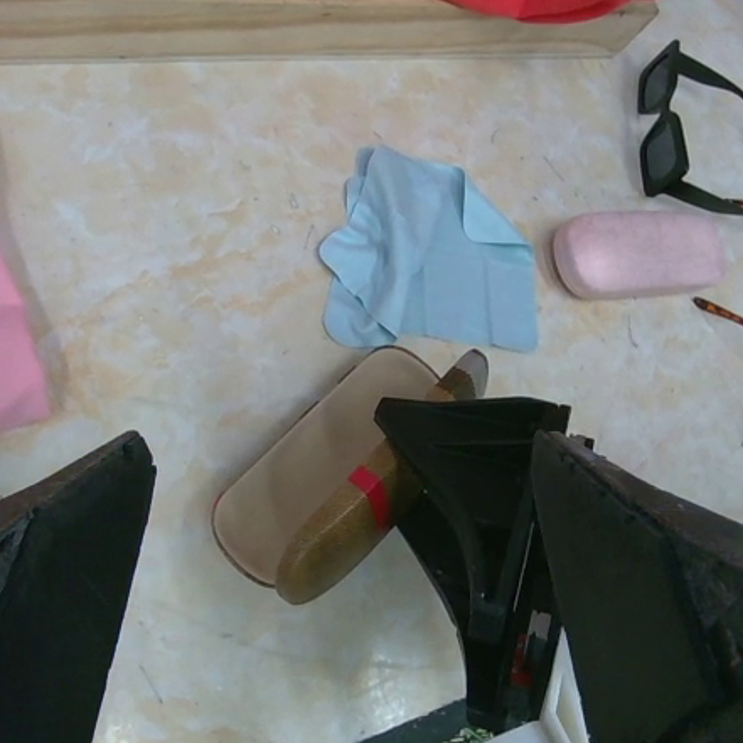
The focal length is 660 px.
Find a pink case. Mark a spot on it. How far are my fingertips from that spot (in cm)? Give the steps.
Where the fingertips would meet: pixel (343, 449), depth ≈ 14.9 cm
Pink case: pixel (612, 255), depth ≈ 46.3 cm
Ahead = object depth − fingertip depth = 46.3 − 14.9 = 31.4 cm
Right of the fingertips ≈ 19.2 cm
Down from the fingertips ≈ -9.7 cm
Total distance = √(ahead² + right² + down²) = √(31.4² + 19.2² + (-9.7)²) = 38.1 cm
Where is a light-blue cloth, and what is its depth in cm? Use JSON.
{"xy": [425, 258], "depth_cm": 44.3}
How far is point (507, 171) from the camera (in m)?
0.500
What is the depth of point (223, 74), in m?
0.432
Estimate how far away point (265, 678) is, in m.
0.329
